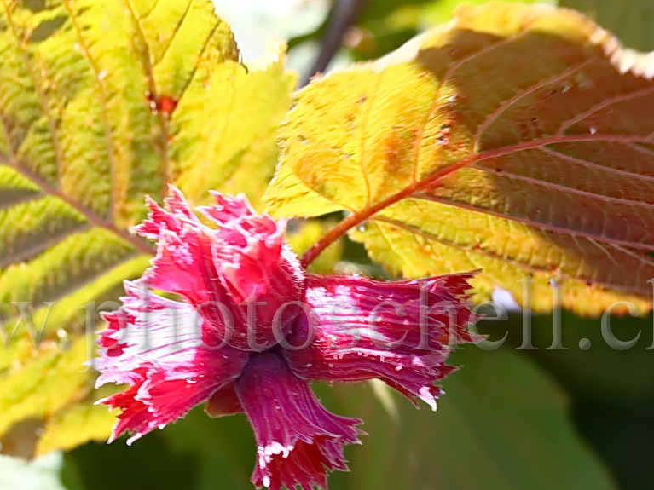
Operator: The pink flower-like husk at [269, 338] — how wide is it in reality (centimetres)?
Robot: roughly 6.5 cm
